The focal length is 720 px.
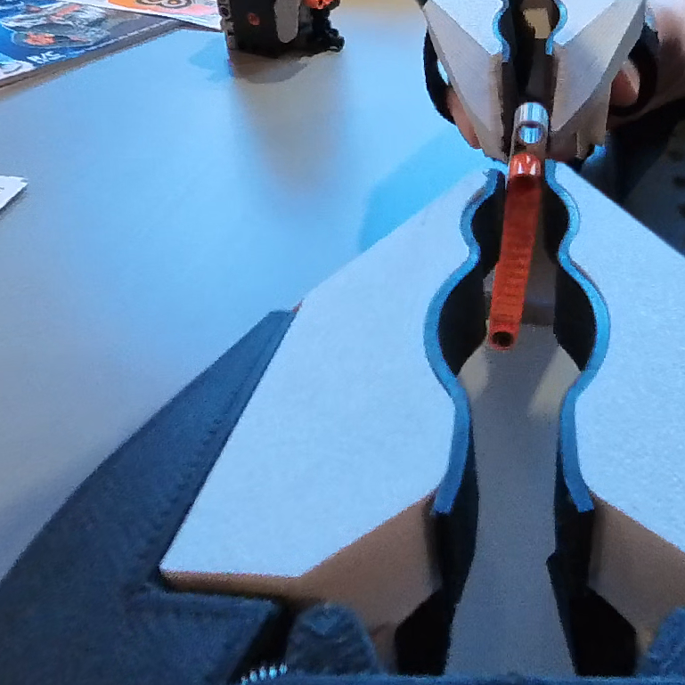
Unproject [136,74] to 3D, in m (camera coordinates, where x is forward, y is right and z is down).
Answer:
(0.383, -0.097, -0.138)

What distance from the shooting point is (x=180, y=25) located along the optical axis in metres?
0.42

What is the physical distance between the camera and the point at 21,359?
24.9 centimetres

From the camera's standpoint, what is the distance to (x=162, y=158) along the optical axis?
1.069 ft

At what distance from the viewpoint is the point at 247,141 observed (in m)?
0.33

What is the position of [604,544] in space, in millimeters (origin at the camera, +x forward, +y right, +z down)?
(69, 26, 19)

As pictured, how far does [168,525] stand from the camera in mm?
79

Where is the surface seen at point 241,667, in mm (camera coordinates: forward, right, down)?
(67, -7, 25)

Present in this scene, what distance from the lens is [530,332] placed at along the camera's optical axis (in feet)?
0.78

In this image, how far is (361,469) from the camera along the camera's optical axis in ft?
0.26

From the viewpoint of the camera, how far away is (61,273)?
27.6cm

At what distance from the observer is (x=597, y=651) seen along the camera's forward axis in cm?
16.7
